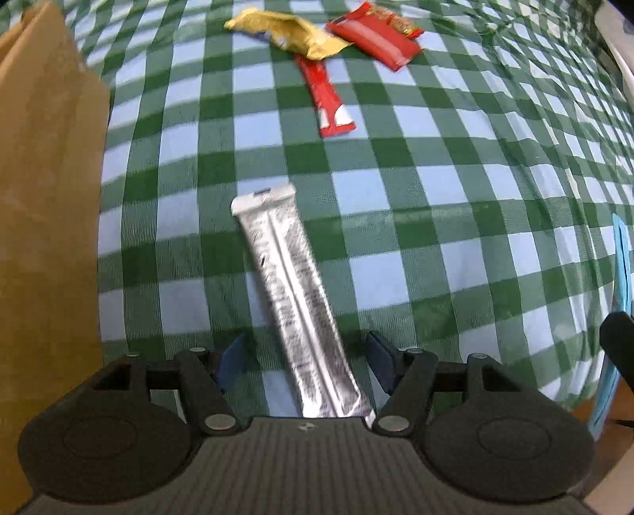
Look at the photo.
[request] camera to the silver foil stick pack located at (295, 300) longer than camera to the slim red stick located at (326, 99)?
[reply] No.
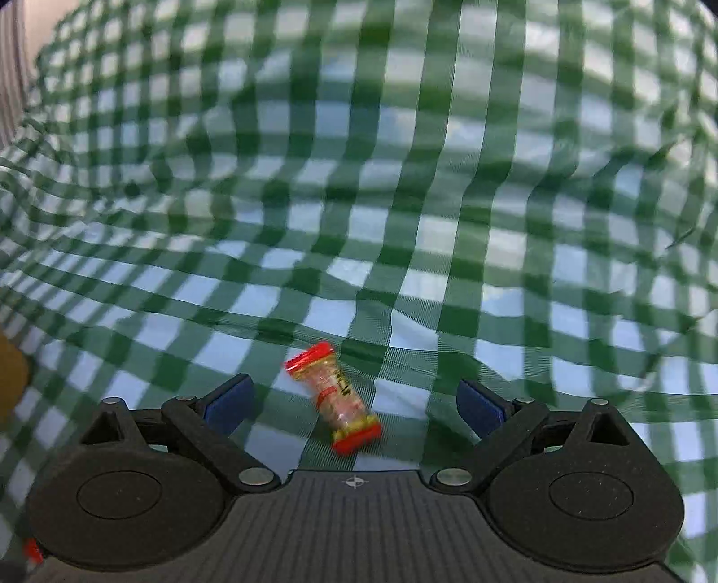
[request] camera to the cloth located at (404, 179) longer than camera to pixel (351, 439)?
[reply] Yes.
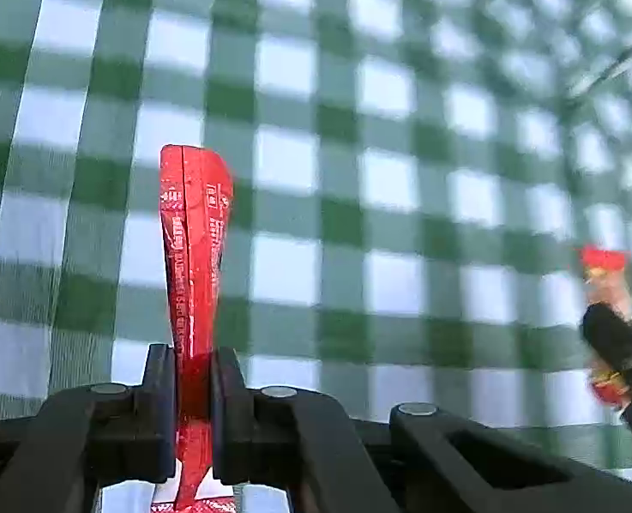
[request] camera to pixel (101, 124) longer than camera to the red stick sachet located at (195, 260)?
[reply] Yes.
